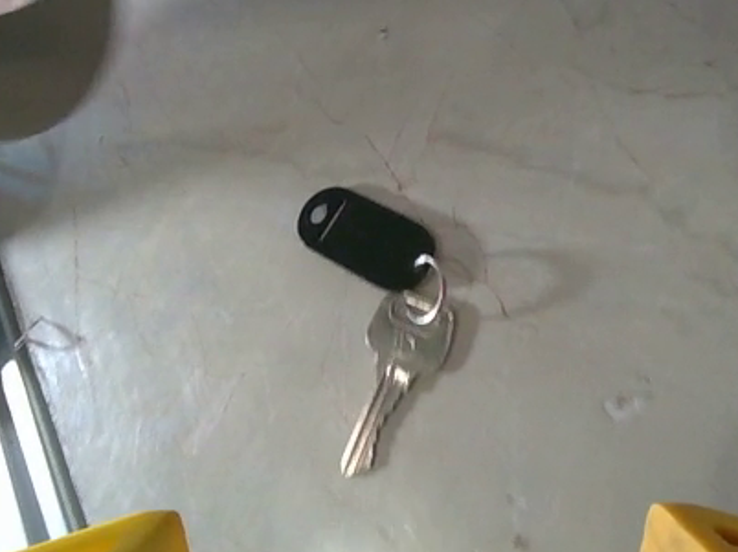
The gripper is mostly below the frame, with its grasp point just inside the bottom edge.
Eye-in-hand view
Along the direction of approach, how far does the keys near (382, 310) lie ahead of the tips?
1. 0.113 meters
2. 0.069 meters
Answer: 1
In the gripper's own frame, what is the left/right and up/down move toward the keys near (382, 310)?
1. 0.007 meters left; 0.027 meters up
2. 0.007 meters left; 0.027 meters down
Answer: 2
